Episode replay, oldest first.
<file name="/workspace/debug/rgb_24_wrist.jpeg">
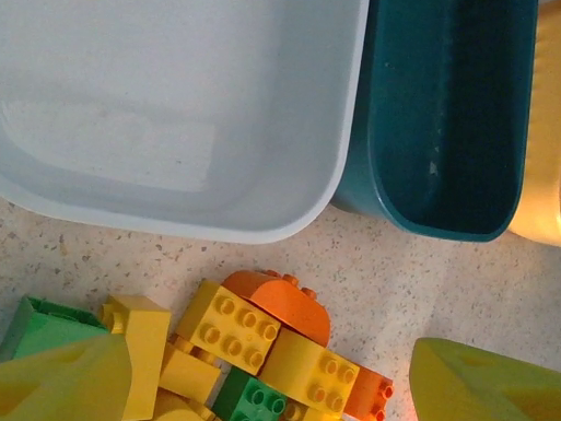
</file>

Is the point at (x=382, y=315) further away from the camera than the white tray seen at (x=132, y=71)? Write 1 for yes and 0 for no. 1
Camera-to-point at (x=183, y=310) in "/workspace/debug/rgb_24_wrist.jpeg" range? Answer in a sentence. It's 227 millimeters away.
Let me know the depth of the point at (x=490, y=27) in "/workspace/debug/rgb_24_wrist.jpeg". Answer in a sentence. The camera is 328 millimeters from the point at (x=490, y=27) in "/workspace/debug/rgb_24_wrist.jpeg".
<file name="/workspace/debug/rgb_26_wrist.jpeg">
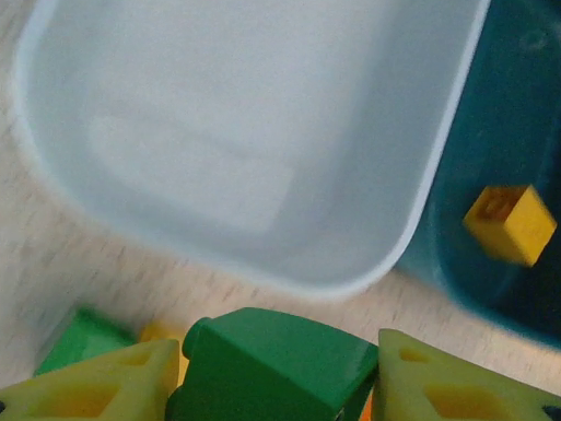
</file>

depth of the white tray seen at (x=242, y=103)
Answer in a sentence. I'd estimate 220 millimeters.
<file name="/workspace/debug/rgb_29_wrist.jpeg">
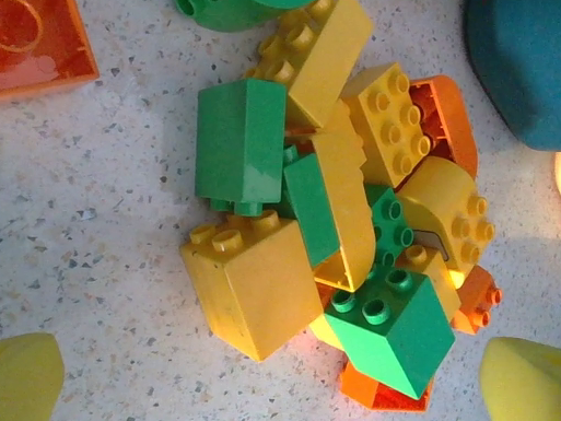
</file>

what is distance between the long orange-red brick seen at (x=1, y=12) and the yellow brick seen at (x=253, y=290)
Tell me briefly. 100 millimeters
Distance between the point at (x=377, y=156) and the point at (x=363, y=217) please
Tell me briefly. ~38 millimeters
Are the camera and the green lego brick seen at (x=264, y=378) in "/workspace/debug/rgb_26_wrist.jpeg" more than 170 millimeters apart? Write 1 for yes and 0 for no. 0
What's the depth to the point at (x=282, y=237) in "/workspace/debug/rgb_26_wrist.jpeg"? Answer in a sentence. That's 229 millimeters.
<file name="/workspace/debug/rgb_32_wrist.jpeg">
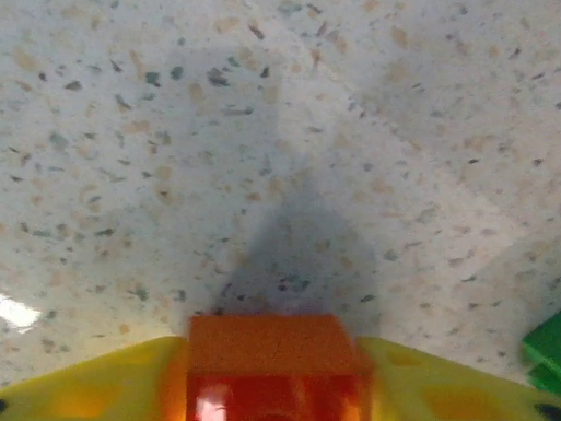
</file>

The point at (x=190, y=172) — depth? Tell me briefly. Somewhere near 85 millimeters.
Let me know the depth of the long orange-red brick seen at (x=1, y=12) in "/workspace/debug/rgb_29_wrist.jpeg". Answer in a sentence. The camera is 97 millimeters from the long orange-red brick seen at (x=1, y=12) in "/workspace/debug/rgb_29_wrist.jpeg".
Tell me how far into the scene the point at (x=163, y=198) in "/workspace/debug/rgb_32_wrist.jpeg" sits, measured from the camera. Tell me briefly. About 85 millimeters.
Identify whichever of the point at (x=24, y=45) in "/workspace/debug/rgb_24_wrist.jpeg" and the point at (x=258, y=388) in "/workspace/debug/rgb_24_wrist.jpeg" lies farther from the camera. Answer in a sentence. It would be the point at (x=258, y=388) in "/workspace/debug/rgb_24_wrist.jpeg".
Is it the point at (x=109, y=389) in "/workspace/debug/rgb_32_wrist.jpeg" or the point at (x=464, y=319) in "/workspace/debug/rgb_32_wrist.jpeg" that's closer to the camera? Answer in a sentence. It's the point at (x=109, y=389) in "/workspace/debug/rgb_32_wrist.jpeg".
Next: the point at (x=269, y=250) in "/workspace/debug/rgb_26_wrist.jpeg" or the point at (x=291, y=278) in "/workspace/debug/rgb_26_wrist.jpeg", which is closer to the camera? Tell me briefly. the point at (x=291, y=278) in "/workspace/debug/rgb_26_wrist.jpeg"
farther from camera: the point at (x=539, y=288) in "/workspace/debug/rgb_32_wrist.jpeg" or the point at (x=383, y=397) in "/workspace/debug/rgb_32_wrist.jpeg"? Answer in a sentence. My answer is the point at (x=539, y=288) in "/workspace/debug/rgb_32_wrist.jpeg".
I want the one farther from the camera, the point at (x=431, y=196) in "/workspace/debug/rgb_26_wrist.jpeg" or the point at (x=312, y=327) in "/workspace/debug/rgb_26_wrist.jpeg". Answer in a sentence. The more distant is the point at (x=431, y=196) in "/workspace/debug/rgb_26_wrist.jpeg".
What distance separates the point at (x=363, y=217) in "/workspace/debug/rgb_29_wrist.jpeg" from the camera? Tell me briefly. 166 millimeters, roughly.
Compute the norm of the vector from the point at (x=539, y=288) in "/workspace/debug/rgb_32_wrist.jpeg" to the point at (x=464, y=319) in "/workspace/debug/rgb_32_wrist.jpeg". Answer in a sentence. The distance is about 20 millimeters.
